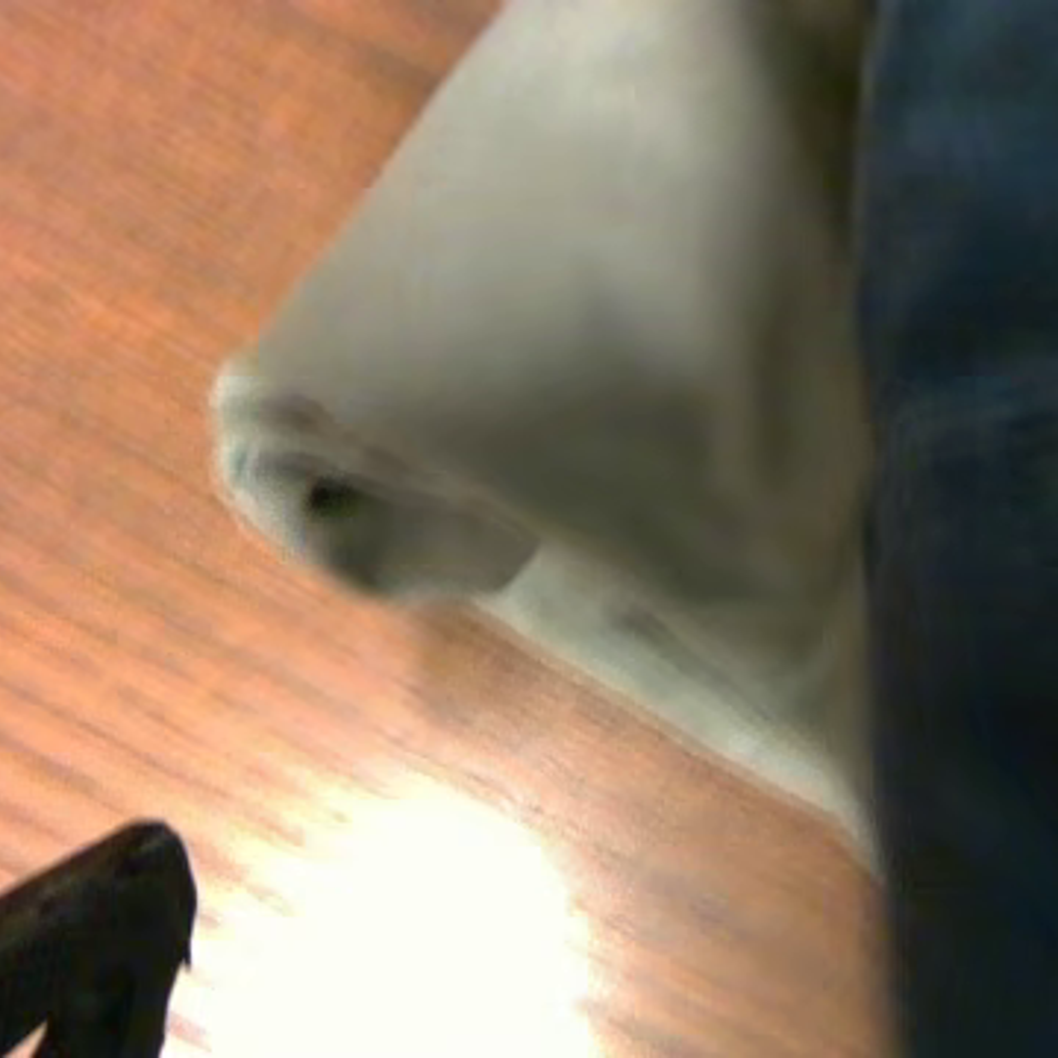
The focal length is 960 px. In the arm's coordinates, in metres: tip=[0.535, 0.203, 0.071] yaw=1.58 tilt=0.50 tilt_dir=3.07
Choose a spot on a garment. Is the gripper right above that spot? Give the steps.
Garment: pixel (548, 430)
Spot straight below the gripper: (616, 738)
Error right in the picture ≈ -0.011 m
Error up in the picture ≈ 0.048 m
Picture right, in the arm's axes = (cos(yaw), sin(yaw)) = (cos(1.58), sin(1.58)) = (-0.009, 1.000)
Picture up, in the arm's axes = (-sin(yaw), cos(yaw)) = (-1.000, -0.009)
Move = error right · picture right + error up · picture up = -0.011 · (-0.009, 1.000) + 0.048 · (-1.000, -0.009) = (-0.048, -0.011) m
Goal = tip + move = (0.535, 0.203) + (-0.048, -0.011) = (0.487, 0.192) m
Length of the move = √((-0.048)² + (-0.011)²) = 0.049 m
Lined up (within 0.02 m)? 0.049 ≥ 0.02, so no
